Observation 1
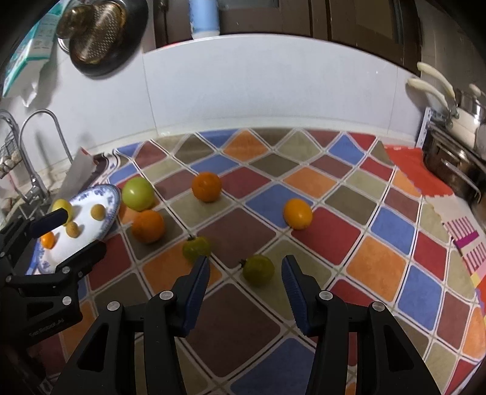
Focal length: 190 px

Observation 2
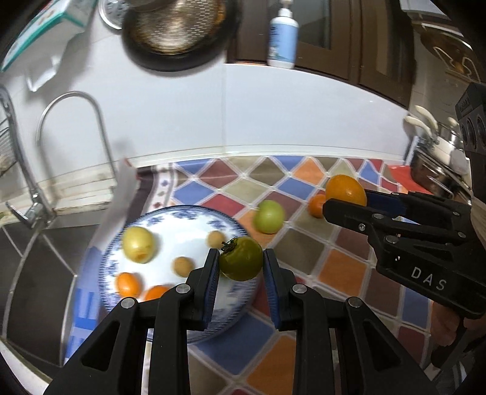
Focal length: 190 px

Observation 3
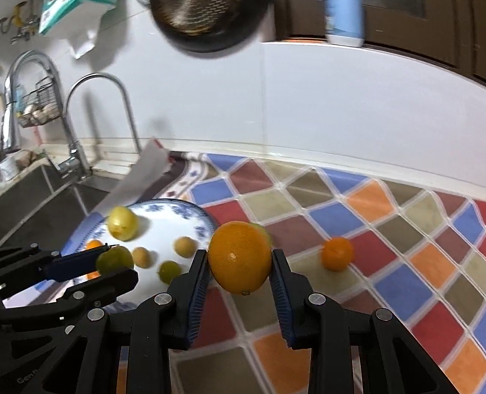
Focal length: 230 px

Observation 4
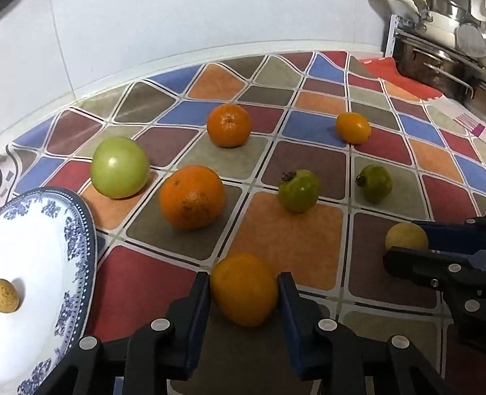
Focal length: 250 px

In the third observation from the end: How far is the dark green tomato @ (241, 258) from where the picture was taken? 10.6 centimeters.
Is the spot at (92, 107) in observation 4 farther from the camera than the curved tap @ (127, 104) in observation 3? No.
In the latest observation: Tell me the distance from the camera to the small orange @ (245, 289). 10.2 centimeters.
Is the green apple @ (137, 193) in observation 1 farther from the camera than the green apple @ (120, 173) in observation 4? Yes.
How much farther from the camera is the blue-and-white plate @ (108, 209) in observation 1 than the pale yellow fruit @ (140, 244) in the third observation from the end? 3.8 centimeters.
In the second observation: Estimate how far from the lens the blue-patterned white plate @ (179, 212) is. 29.7 centimeters.
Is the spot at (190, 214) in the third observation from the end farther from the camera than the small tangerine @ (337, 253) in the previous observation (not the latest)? Yes.
